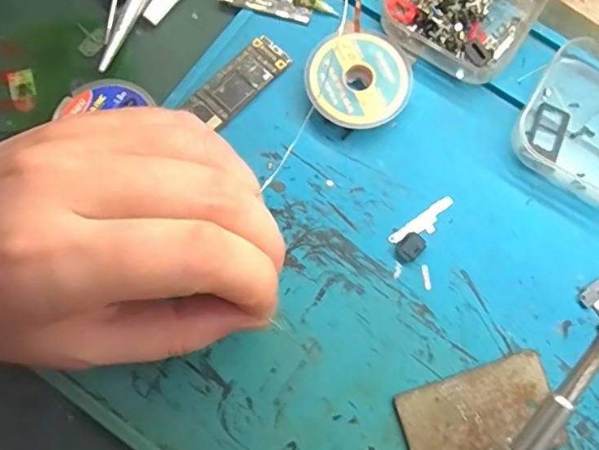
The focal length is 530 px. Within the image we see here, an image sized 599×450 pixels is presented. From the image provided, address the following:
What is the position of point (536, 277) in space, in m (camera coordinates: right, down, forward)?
(0.100, 0.022, 0.217)

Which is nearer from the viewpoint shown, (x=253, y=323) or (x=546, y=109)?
(x=253, y=323)

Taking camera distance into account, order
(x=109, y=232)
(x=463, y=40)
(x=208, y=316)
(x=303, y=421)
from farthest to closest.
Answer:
(x=463, y=40), (x=303, y=421), (x=208, y=316), (x=109, y=232)

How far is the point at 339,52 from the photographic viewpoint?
0.228m

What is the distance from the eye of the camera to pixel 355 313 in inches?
8.51

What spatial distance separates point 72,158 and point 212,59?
110mm

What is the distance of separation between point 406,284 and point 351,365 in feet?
0.129

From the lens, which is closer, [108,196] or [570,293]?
[108,196]

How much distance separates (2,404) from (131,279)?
116 mm

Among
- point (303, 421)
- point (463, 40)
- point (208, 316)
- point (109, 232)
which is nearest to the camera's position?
point (109, 232)

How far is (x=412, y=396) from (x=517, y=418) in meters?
0.042

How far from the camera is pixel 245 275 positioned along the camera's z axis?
0.150 m

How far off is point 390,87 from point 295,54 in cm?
4.8

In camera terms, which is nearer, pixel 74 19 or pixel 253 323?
pixel 253 323

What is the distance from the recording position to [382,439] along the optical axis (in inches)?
8.09

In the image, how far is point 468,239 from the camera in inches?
8.71

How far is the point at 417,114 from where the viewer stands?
234 millimetres

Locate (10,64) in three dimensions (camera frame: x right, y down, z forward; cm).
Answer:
(-13.0, -7.2, 24.6)

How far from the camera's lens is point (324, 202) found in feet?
0.744

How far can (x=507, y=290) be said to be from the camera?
0.216 metres

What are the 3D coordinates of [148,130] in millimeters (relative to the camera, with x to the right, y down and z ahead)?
(-46, -29, 163)

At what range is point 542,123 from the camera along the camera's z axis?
0.743ft

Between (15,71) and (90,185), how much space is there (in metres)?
0.135
